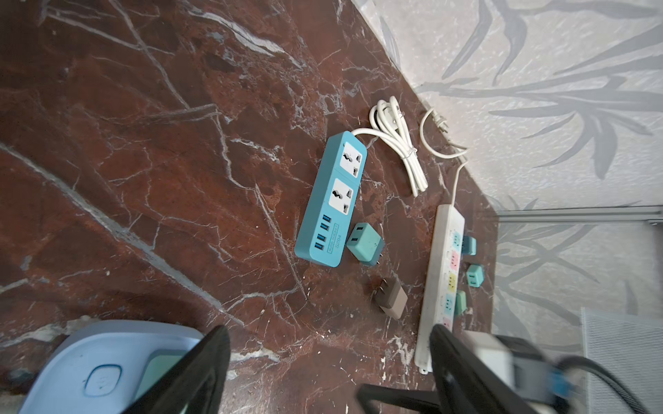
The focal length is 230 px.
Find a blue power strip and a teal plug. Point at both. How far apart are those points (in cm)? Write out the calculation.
Blue power strip: pixel (325, 223), depth ≈ 27.1 cm
Teal plug: pixel (364, 243), depth ≈ 32.0 cm
Difference in the image plane ≈ 6.0 cm
Depth difference = 32.0 - 27.1 = 4.9 cm
Distance = √(difference in the image plane² + depth difference²) = √(6.0² + 4.9²) = 7.7 cm
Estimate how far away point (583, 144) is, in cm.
51.6
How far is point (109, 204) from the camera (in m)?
0.175
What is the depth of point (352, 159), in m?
0.306
